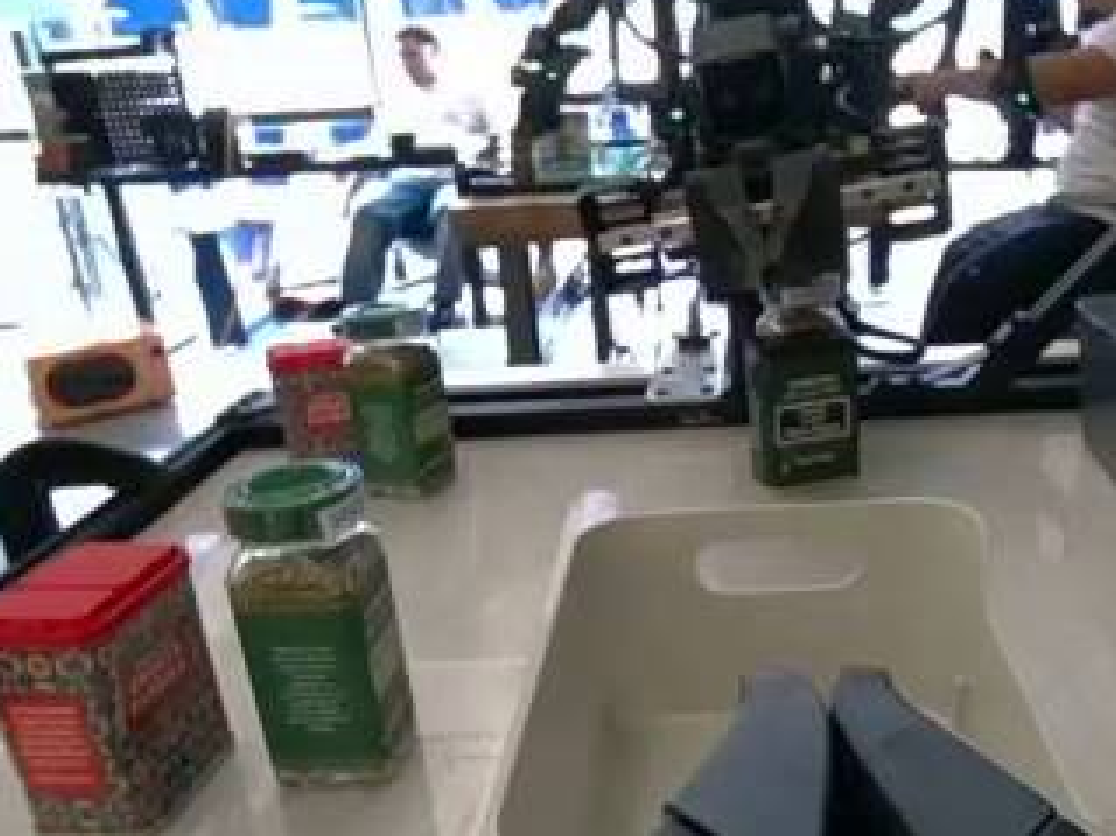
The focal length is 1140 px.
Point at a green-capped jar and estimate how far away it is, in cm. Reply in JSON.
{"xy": [306, 578], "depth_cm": 37.3}
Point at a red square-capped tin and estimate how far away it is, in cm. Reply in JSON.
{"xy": [89, 645], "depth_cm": 36.3}
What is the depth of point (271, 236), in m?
3.188
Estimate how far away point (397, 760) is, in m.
0.426
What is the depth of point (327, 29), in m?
3.162
